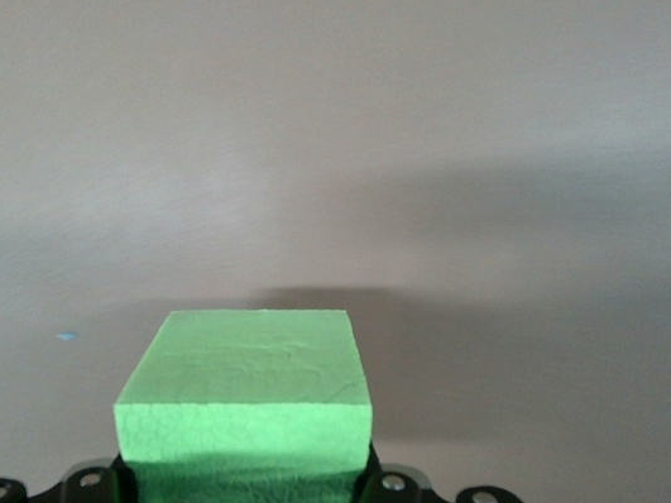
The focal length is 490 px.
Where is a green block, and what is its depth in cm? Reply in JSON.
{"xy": [244, 408], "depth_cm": 11.7}
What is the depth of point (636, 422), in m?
0.207
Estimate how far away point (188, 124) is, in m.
0.214
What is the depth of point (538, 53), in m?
0.193
